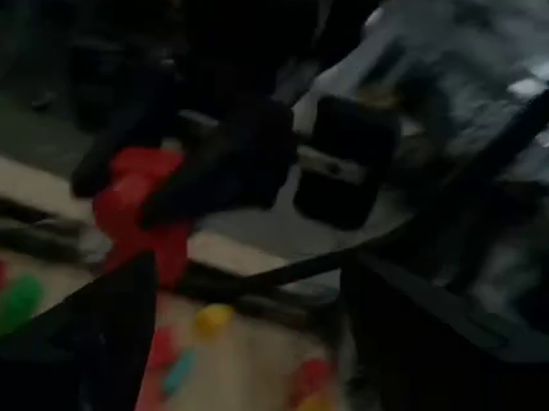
Which side should I shove the small blue block at (180, 372) from, left or right, so it slides out of the frame across the more distant side edge?
left

To keep clear of the small blue block at (180, 372), which way should the gripper head, left or right, from the camera's view?
right

